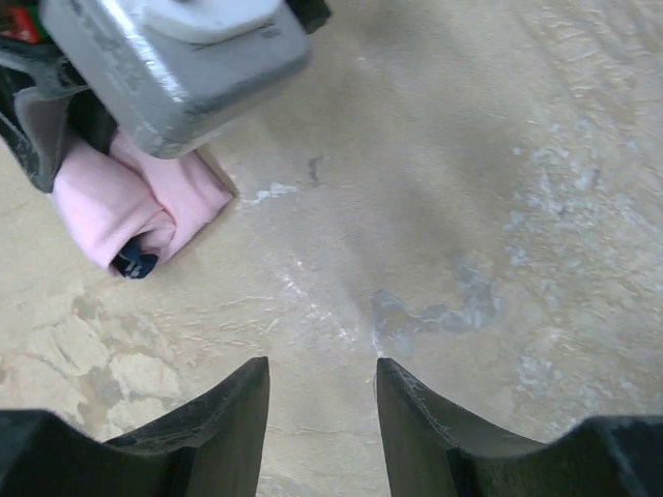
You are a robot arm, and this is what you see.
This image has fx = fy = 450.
The underwear at pixel (134, 207) is farther from the camera than the spot at pixel (37, 146) by three centimetres.
Straight-line distance, the spot at pixel (610, 109) to the underwear at pixel (134, 207): twenty centimetres.
The depth of the spot at pixel (353, 284) is twenty centimetres.
From where the picture was taken, the spot at pixel (610, 109) is about seventeen centimetres away.
The camera's distance to the spot at pixel (411, 207) comes out to nineteen centimetres.
The distance from the camera to the spot at pixel (154, 230) is twenty-one centimetres.
In the comparison between the spot at pixel (394, 86) and the spot at pixel (430, 458), the closer to the camera is the spot at pixel (430, 458).
